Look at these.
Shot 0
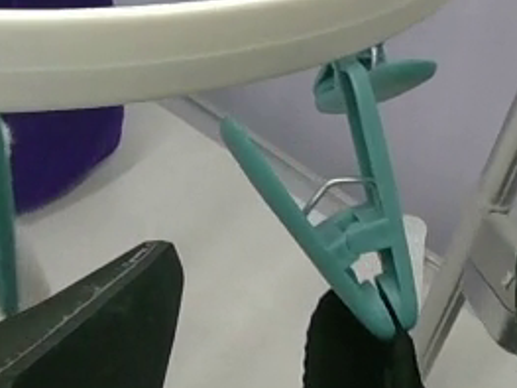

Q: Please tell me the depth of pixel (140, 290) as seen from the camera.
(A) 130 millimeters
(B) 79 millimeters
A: (A)
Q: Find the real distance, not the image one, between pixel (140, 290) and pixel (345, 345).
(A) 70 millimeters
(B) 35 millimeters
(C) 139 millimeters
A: (A)
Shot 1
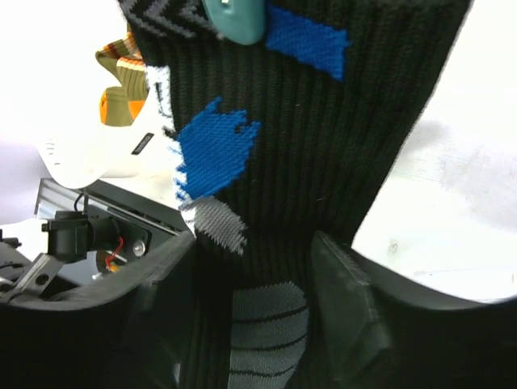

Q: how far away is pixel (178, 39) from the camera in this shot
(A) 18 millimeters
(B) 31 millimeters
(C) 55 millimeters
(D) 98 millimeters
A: (D)
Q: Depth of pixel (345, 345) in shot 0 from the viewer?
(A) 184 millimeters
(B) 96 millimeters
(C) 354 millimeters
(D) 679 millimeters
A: (A)
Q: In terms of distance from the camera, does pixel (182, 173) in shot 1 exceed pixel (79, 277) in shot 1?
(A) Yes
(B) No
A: (B)
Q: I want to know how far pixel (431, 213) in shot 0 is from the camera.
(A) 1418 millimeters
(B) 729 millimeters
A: (B)
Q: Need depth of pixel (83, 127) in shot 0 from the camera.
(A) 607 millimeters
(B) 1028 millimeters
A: (A)
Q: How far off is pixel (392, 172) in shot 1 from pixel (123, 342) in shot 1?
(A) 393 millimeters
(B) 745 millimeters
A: (A)
